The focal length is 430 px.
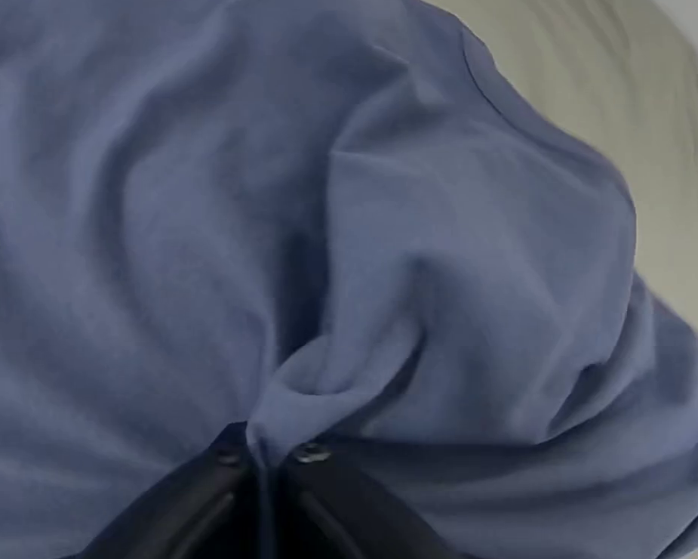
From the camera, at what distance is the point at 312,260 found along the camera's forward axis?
12.3 cm

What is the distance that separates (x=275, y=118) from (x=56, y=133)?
0.071 metres

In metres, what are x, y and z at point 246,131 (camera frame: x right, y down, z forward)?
(-0.032, -0.047, 0.128)

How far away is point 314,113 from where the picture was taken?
13.9 centimetres

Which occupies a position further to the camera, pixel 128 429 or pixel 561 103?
pixel 561 103

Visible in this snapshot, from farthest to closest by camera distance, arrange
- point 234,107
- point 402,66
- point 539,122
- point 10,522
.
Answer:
point 539,122 → point 402,66 → point 234,107 → point 10,522

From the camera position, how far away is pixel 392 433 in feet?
0.395

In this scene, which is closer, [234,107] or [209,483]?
[209,483]

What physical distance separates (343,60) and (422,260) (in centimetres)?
8.4

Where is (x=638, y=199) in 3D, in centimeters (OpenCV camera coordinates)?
(16.7, -4.1, 21.0)

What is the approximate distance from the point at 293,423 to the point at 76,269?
6.9cm

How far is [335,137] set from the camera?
5.44 inches

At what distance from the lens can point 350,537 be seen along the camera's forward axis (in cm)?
6.8

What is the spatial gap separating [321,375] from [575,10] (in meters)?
0.395

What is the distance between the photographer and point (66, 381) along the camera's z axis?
0.089 metres

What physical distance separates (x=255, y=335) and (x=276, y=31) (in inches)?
4.48

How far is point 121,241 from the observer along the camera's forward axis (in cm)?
10.4

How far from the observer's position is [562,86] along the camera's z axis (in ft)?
0.729

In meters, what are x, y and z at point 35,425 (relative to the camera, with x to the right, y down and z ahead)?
(-0.075, 0.038, 0.083)

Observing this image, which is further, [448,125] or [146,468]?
[448,125]

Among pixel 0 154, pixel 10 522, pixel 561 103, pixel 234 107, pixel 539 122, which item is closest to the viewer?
pixel 10 522

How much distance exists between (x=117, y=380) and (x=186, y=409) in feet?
0.062

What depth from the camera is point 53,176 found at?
0.329 feet
